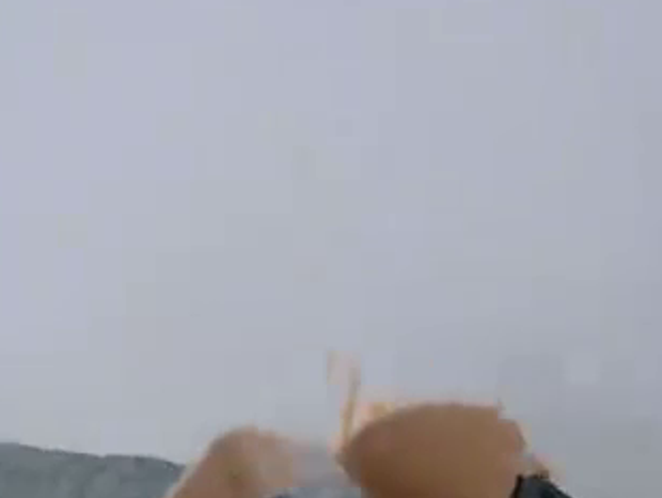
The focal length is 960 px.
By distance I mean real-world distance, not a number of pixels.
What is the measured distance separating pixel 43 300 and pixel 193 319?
9.8cm

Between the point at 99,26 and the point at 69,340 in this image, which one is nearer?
the point at 99,26

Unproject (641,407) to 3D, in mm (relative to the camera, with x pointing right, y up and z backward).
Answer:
(169, -86, -507)

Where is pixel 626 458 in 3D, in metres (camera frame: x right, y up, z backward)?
(0.168, -0.119, -0.529)

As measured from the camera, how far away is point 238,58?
48.6 cm

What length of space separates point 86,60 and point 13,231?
0.128 m

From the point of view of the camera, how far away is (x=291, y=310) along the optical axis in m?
0.552

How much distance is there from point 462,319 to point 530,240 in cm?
6.3

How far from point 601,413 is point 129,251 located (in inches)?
11.14

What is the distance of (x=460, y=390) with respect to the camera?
0.542 m

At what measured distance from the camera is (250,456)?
1.416 ft

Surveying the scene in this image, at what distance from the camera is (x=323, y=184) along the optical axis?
0.506m

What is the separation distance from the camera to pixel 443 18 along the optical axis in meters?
0.444

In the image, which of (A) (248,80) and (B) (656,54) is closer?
(B) (656,54)

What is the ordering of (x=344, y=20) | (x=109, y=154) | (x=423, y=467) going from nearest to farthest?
(x=423, y=467), (x=344, y=20), (x=109, y=154)

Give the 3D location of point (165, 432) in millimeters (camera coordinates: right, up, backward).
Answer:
(-107, -120, -631)

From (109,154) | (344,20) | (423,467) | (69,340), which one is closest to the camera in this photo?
(423,467)

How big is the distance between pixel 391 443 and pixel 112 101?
0.250 metres

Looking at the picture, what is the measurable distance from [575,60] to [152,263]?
26.6 cm

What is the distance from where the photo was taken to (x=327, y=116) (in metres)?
0.487

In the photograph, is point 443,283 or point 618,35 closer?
point 618,35

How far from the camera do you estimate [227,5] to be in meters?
0.475

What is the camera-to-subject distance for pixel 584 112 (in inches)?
17.49
